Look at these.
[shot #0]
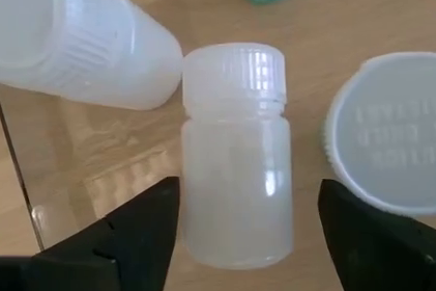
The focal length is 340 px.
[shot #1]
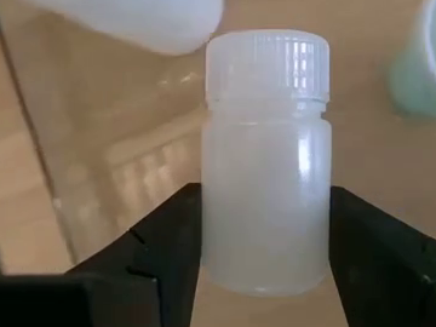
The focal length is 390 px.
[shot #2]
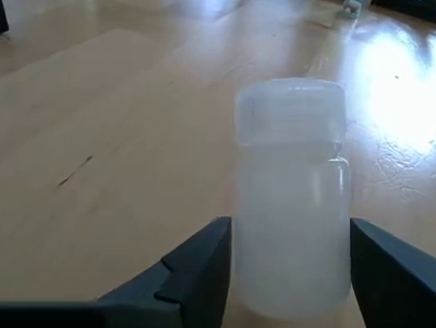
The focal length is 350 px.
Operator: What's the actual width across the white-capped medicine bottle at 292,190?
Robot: 31 mm.
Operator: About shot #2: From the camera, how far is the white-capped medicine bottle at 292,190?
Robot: 87 mm.
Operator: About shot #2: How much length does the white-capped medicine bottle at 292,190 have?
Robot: 61 mm.
